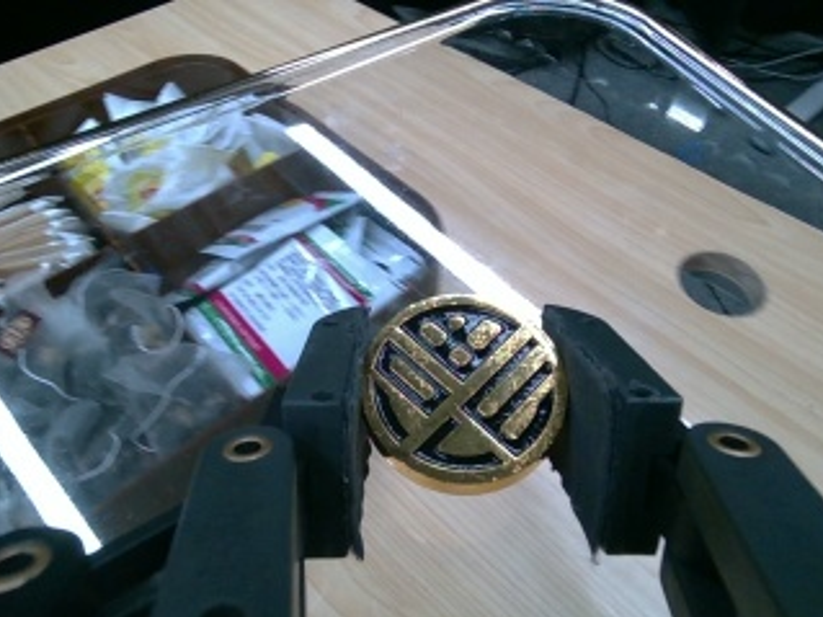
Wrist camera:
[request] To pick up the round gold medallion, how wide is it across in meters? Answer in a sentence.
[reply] A grasp on the round gold medallion requires a jaw opening of about 0.029 metres.
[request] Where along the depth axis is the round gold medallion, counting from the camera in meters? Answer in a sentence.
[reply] The depth at the round gold medallion is 0.081 metres.
